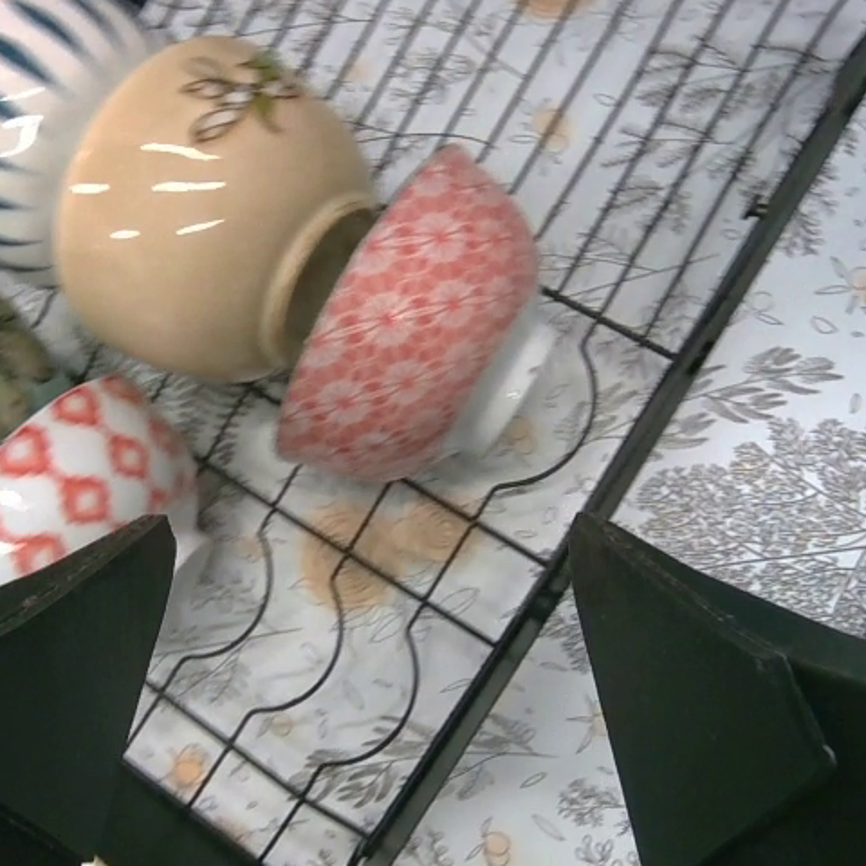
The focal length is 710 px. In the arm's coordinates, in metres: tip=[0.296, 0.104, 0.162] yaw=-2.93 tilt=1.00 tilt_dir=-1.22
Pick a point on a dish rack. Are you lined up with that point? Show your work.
Dish rack: at (661, 134)
Going straight down, the gripper lands at: (454, 526)
Offset right in the picture: about 0.087 m
Offset up in the picture: about 0.157 m
Picture right, in the arm's axes = (cos(yaw), sin(yaw)) = (cos(-2.93), sin(-2.93)) = (-0.978, -0.210)
Picture up, in the arm's axes = (-sin(yaw), cos(yaw)) = (0.210, -0.978)
Move = offset right * picture right + offset up * picture up = 0.087 * (-0.978, -0.210) + 0.157 * (0.210, -0.978) = (-0.052, -0.172) m
Goal = tip + move = (0.296, 0.104) + (-0.052, -0.172) = (0.244, -0.068) m
Distance to move = sqrt((-0.052)^2 + (-0.172)^2) = 0.180 m
Lined up (within 0.02 m)? 0.180 >= 0.02, so no
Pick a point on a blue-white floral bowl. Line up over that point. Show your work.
Blue-white floral bowl: at (24, 71)
Going straight down, the gripper lands at: (454, 526)
Offset right in the picture: about -0.116 m
Offset up in the picture: about 0.141 m
Picture right, in the arm's axes = (cos(yaw), sin(yaw)) = (cos(-2.93), sin(-2.93)) = (-0.978, -0.210)
Picture up, in the arm's axes = (-sin(yaw), cos(yaw)) = (0.210, -0.978)
Move = offset right * picture right + offset up * picture up = -0.116 * (-0.978, -0.210) + 0.141 * (0.210, -0.978) = (0.143, -0.114) m
Goal = tip + move = (0.296, 0.104) + (0.143, -0.114) = (0.439, -0.010) m
Distance to move = sqrt(0.143^2 + (-0.114)^2) = 0.183 m
Lined up already (within 0.02 m)? 0.183 >= 0.02, so no
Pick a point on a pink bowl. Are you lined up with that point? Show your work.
Pink bowl: at (424, 305)
Going straight down, the gripper lands at: (454, 526)
Offset right in the picture: about 0.007 m (as if seen from straight overhead; perspective puts the point's pixel left of the landing spot)
Offset up in the picture: about 0.058 m
Picture right, in the arm's axes = (cos(yaw), sin(yaw)) = (cos(-2.93), sin(-2.93)) = (-0.978, -0.210)
Picture up, in the arm's axes = (-sin(yaw), cos(yaw)) = (0.210, -0.978)
Move = offset right * picture right + offset up * picture up = 0.007 * (-0.978, -0.210) + 0.058 * (0.210, -0.978) = (0.005, -0.058) m
Goal = tip + move = (0.296, 0.104) + (0.005, -0.058) = (0.301, 0.046) m
Distance to move = sqrt(0.005^2 + (-0.058)^2) = 0.058 m
Lined up (within 0.02 m)? 0.058 >= 0.02, so no
